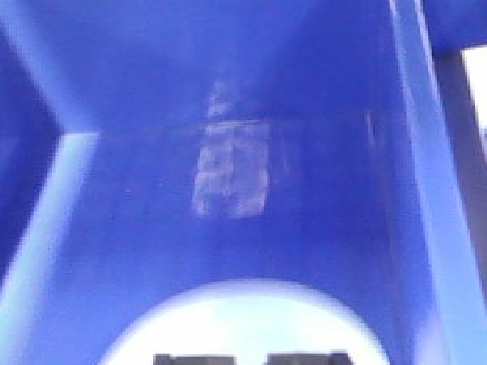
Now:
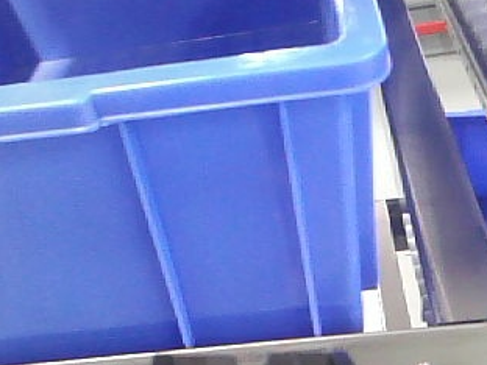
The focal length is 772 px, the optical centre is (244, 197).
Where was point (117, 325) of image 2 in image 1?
out of view
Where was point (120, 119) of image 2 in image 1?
out of view
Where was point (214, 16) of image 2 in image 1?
[259, 100]
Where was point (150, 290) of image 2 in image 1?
out of view
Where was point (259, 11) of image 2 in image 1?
[310, 99]
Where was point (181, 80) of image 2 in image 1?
out of view
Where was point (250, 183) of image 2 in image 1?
out of view
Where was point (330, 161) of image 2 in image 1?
out of view
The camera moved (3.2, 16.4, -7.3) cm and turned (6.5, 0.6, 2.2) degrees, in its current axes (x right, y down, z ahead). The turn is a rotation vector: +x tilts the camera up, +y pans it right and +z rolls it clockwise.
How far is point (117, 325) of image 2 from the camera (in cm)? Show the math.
Same point in image 1: out of view, so can't triangulate
Estimated depth ~ 38.2 cm
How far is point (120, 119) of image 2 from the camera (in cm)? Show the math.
Same point in image 1: out of view, so can't triangulate
Estimated depth ~ 30.1 cm
